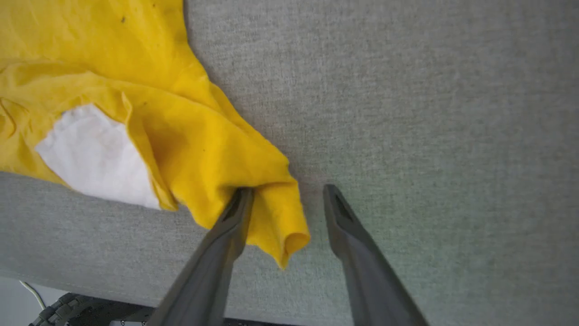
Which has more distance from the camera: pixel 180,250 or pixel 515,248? Pixel 180,250.
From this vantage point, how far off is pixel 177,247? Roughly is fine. About 122 mm.
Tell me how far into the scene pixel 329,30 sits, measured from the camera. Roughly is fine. About 102 mm.
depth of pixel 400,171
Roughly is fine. About 99 mm.
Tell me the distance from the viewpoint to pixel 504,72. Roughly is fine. About 90 mm.
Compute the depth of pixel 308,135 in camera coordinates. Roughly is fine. About 103 mm.
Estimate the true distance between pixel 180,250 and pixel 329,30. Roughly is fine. About 136 mm.
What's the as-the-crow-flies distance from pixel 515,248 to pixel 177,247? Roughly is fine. About 164 mm.
